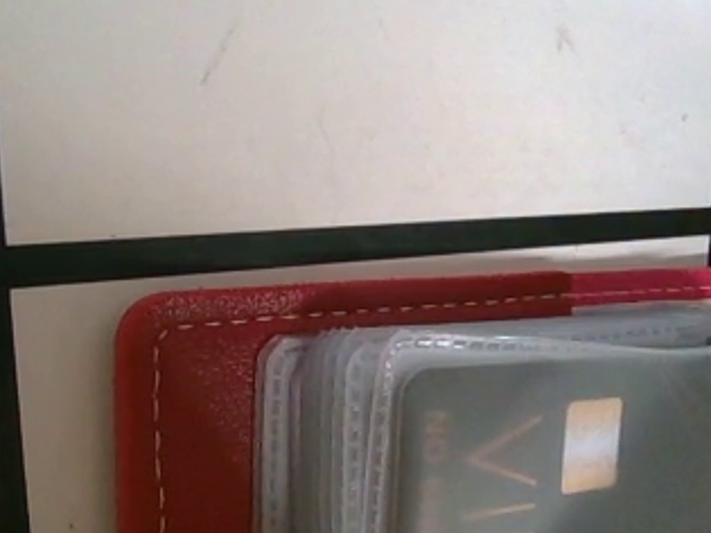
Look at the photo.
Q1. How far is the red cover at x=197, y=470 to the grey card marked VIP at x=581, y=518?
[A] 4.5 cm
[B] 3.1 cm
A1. A

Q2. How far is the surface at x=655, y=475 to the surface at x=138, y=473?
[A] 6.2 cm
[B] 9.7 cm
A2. A

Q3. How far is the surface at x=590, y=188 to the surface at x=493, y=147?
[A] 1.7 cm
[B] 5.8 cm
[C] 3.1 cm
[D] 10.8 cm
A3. A

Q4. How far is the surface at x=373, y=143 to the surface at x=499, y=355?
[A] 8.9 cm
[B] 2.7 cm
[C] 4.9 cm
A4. B

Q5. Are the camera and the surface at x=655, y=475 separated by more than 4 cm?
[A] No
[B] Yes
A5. B

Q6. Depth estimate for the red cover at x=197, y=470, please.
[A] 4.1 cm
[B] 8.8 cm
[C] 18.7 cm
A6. B

